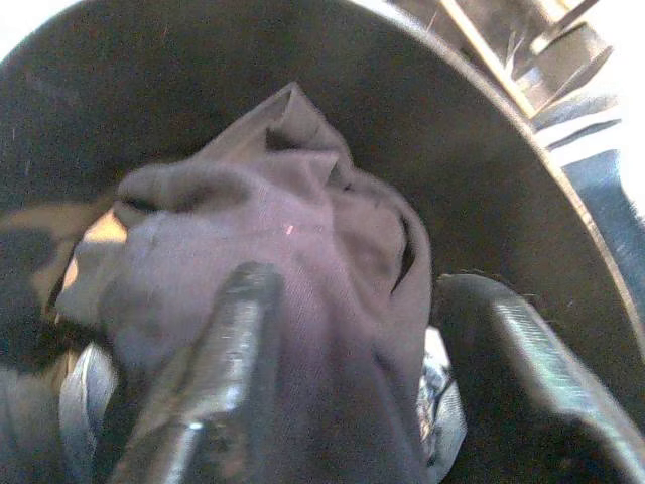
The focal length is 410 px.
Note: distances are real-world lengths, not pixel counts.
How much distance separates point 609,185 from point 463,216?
0.09 m

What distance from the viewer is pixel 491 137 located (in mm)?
253

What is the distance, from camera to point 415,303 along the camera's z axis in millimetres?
223

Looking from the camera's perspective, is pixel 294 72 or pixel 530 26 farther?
pixel 530 26

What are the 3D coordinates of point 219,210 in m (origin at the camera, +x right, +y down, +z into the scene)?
(-0.046, -0.013, 0.176)

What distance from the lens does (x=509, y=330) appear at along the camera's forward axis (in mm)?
70

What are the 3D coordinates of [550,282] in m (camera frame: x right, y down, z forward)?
(0.143, 0.026, 0.260)

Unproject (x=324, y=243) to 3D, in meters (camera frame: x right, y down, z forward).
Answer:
(-0.001, 0.001, 0.170)

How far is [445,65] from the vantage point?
0.24m

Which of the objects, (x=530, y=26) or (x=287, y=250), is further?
(x=530, y=26)

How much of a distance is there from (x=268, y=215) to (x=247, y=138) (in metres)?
0.10

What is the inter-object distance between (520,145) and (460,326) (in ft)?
0.66

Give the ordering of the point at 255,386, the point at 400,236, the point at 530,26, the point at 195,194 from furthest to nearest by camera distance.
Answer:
the point at 530,26 > the point at 400,236 > the point at 195,194 > the point at 255,386

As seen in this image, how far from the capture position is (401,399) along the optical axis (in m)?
0.13

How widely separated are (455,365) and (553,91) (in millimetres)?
417

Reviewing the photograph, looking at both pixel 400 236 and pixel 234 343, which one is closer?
pixel 234 343

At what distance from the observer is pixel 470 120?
255 millimetres

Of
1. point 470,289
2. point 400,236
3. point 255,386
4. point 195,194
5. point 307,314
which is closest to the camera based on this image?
point 255,386

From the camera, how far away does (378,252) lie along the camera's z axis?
225 millimetres

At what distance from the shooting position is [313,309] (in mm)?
139

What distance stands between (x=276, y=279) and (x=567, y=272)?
0.746 feet

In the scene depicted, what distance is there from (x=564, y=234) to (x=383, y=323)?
15.2 centimetres

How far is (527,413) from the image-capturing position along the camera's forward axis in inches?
2.43
